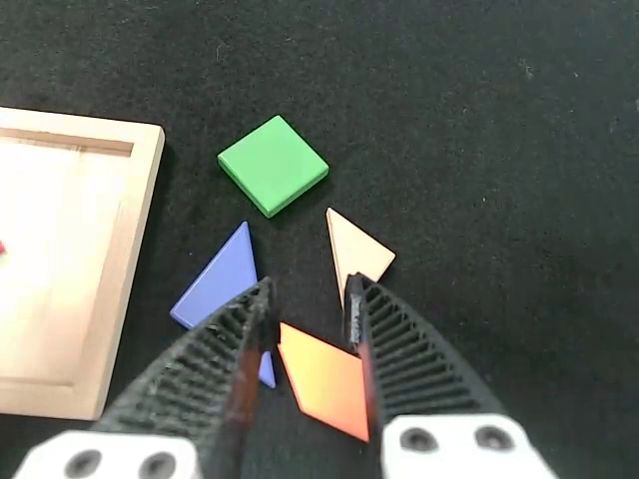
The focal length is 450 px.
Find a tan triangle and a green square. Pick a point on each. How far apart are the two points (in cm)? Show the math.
Tan triangle: at (357, 253), depth ≈ 18.8 cm
Green square: at (272, 164), depth ≈ 19.7 cm
Gap in the image plane ≈ 5.3 cm
Depth gap = 19.7 - 18.8 = 0.9 cm
Total distance = √(gap in the image plane² + depth gap²) = √(5.3² + 0.9²) = 5.4 cm
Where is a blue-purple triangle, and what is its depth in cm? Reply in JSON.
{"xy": [227, 276], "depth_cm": 17.8}
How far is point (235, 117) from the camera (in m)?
0.215
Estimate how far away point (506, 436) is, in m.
0.079
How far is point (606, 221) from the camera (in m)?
0.213
